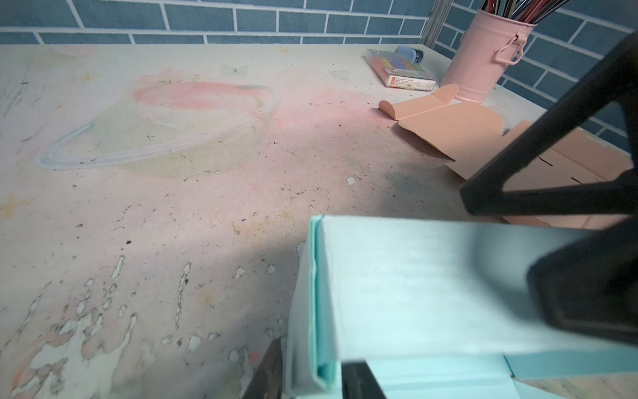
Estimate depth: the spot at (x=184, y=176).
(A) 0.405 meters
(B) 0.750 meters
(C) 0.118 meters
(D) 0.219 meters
(D) 0.219 meters
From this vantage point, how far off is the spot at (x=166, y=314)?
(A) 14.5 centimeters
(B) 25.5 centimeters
(A) 14.5 centimeters
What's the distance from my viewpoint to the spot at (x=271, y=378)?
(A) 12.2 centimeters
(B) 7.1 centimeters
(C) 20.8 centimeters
(B) 7.1 centimeters
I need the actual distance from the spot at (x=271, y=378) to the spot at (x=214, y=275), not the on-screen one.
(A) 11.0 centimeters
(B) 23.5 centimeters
(A) 11.0 centimeters
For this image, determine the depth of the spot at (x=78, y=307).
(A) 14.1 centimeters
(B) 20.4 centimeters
(A) 14.1 centimeters
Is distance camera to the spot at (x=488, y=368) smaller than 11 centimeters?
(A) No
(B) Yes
(A) No
